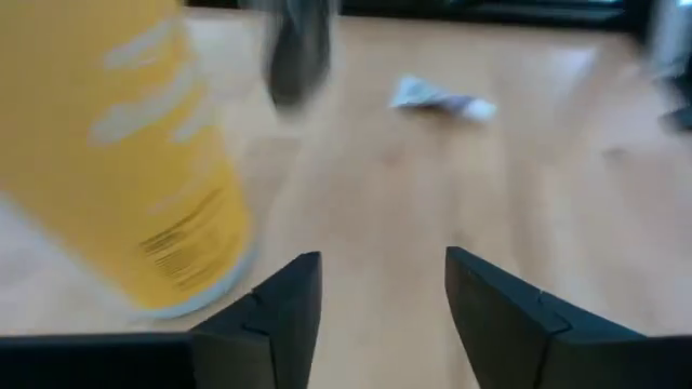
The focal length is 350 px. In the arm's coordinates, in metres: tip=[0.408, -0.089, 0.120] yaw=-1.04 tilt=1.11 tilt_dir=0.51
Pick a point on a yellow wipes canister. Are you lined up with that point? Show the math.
Yellow wipes canister: pixel (116, 172)
Where the gripper would land, going straight down: (359, 375)
Gap right in the picture ≈ -0.101 m
Gap up in the picture ≈ 0.040 m
Picture right, in the arm's axes = (cos(yaw), sin(yaw)) = (cos(-1.04), sin(-1.04)) = (0.506, -0.862)
Picture up, in the arm's axes = (-sin(yaw), cos(yaw)) = (0.862, 0.506)
Move = gap right * picture right + gap up * picture up = -0.101 * (0.506, -0.862) + 0.040 * (0.862, 0.506) = (-0.017, 0.107) m
Target = tip + move = (0.408, -0.089) + (-0.017, 0.107) = (0.391, 0.018) m
Length of the move = sqrt((-0.017)^2 + 0.107^2) = 0.108 m
Lined up (within 0.02 m)? 0.108 >= 0.02, so no
